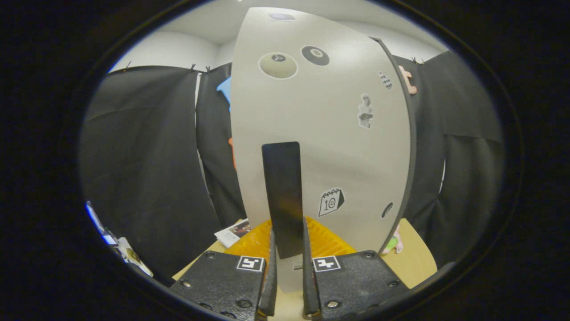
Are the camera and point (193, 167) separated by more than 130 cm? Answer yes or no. No.
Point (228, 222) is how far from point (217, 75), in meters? 1.385 m.
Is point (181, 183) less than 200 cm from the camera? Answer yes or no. Yes.
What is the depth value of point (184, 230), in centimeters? 73.3 cm.
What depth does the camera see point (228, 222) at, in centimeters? 101.0 cm.
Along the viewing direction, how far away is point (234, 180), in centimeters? 94.2 cm.
